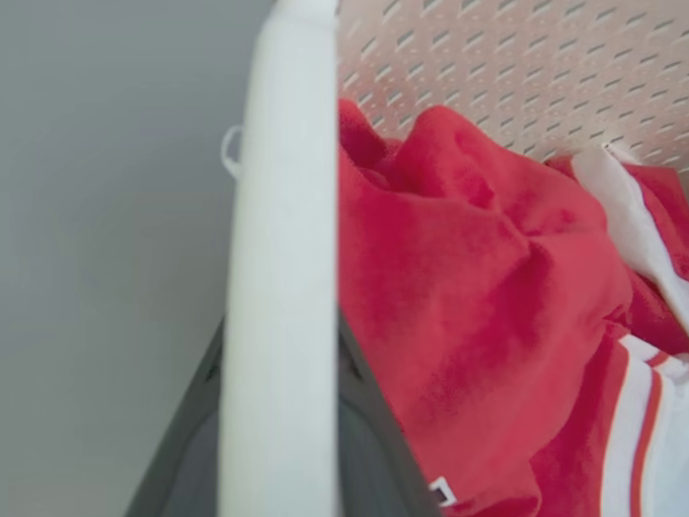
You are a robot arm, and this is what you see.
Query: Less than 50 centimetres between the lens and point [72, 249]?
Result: Yes.
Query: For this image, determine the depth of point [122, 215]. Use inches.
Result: Approx. 9.1 inches.
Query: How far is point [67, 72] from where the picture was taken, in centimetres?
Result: Approx. 23.4 centimetres.
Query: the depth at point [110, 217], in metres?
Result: Approx. 0.230 metres.
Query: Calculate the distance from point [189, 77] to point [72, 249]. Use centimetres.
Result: Approx. 10.6 centimetres.
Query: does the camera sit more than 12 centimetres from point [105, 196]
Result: Yes.
